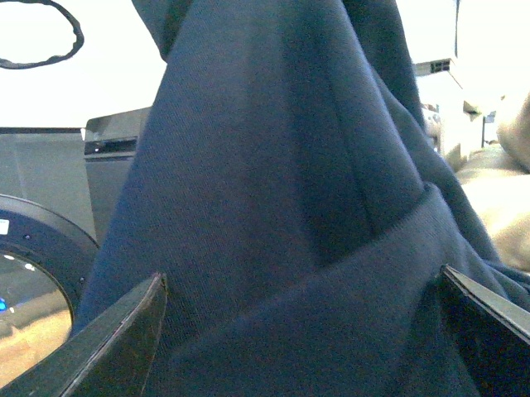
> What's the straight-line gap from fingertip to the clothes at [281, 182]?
roughly 33 mm
